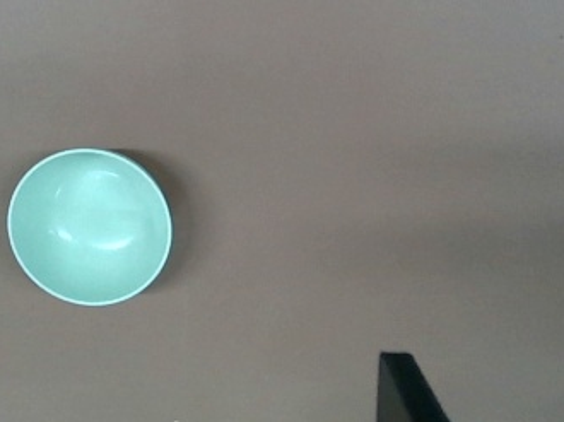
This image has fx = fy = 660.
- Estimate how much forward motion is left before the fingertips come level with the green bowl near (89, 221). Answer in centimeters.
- 42.1 cm
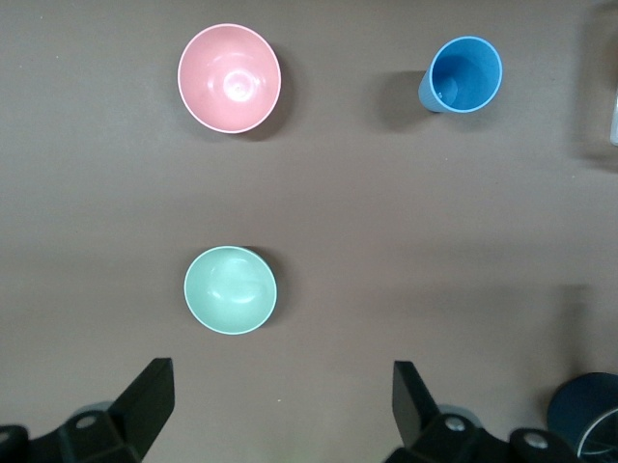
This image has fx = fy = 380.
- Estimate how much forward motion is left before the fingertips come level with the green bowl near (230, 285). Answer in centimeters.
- 42.1 cm
